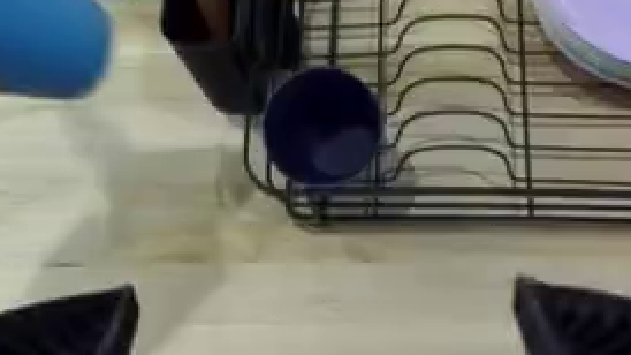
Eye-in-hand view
Relative to the camera, the spot at pixel 417,190 sits at a depth of 0.602m.
Relative to the camera, the spot at pixel 120,123 sits at a depth of 0.676m.
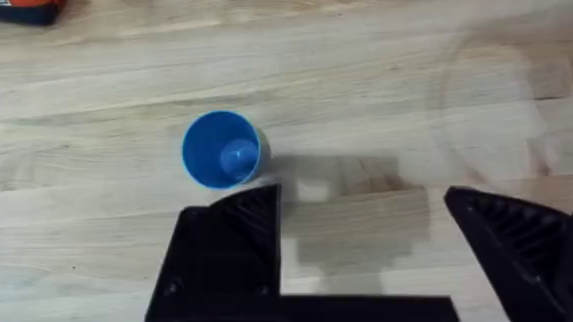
Relative to the camera, the light blue plastic cup near 223,150 sits at a depth of 0.447m.
Relative to the camera, the spot at pixel 77,230 sits at a depth of 0.456m.
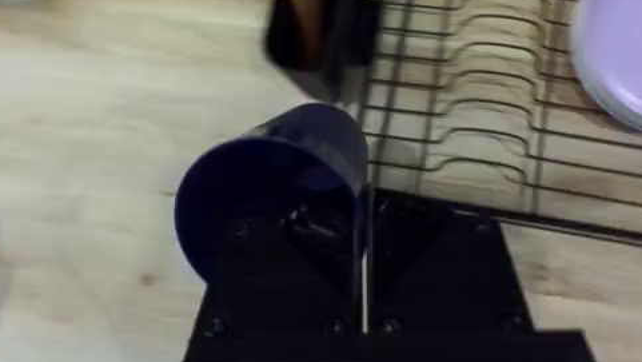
Relative to the camera, the spot at pixel 238,6 sits at a depth of 0.517m.
Relative to the camera, the spot at pixel 395,34 sits at a depth of 0.488m.
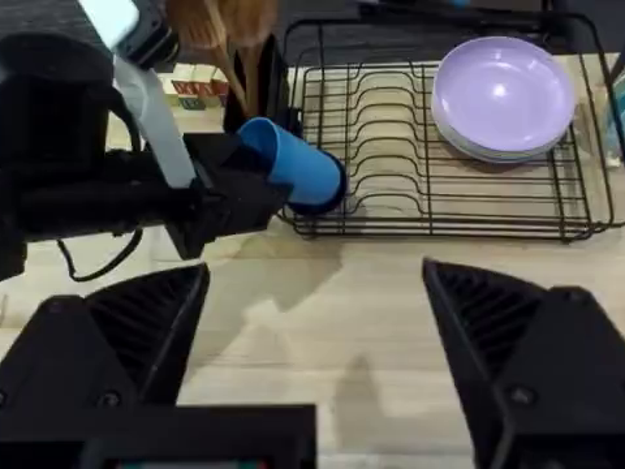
Relative to the camera, the blue cup near 293,164 sits at a depth of 0.444m.
Relative to the camera, the spot at pixel 435,353 sits at a depth of 0.557m.
